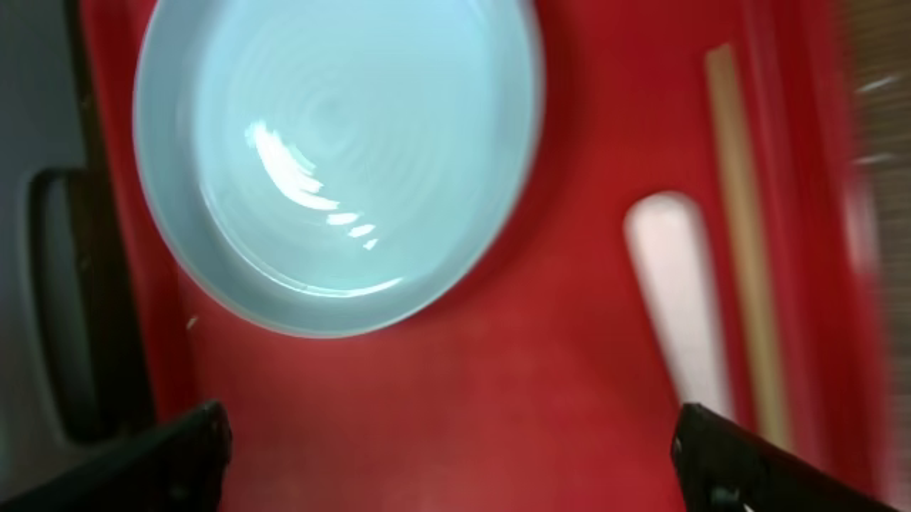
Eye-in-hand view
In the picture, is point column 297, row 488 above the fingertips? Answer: no
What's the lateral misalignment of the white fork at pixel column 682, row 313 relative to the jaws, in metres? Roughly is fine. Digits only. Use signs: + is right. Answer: 0.09
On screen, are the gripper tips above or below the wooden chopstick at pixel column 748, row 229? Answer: below
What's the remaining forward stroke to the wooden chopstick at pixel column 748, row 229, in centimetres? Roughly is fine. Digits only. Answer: 8
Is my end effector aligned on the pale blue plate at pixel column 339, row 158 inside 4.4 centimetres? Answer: no
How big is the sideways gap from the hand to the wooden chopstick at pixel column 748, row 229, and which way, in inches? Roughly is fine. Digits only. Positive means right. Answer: 4
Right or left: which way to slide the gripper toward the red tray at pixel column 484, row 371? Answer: right
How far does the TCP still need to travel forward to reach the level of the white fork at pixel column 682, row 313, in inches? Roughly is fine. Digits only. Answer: 3
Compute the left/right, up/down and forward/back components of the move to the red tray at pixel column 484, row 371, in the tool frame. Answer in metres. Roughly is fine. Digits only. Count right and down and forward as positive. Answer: 0.01, 0.05, 0.09
